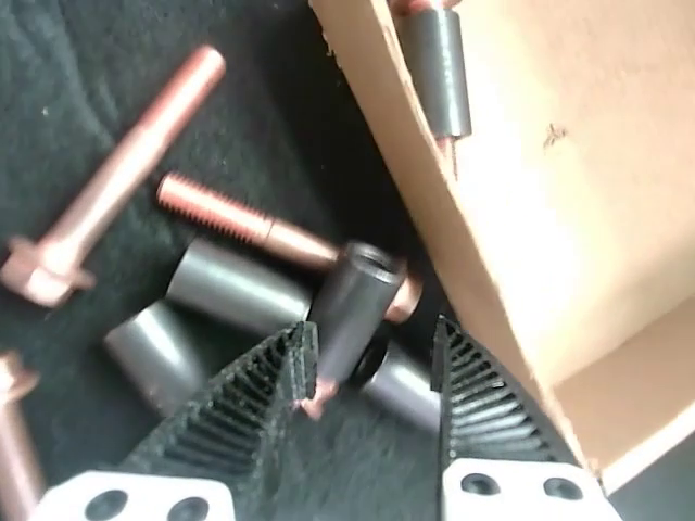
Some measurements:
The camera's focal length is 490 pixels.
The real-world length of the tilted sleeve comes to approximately 1.3 in.
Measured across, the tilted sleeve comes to 0.7 in.
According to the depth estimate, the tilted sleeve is 4.6 in from the camera.
